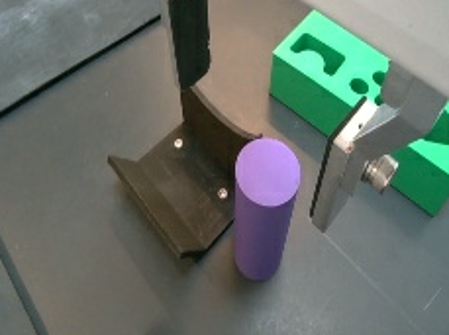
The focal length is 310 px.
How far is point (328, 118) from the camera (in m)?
0.369
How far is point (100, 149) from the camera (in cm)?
36.8
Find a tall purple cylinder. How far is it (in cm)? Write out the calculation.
Position in the image: (267, 173)
Edges: (236, 208), (293, 208)
Apparent size = 293 - 236 = 57 px
Physical size ≈ 4.4 cm
Depth = focal length · physical size / apparent size = 310 · 4.4 / 57 = 23.9 cm
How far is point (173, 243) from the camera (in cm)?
27.4
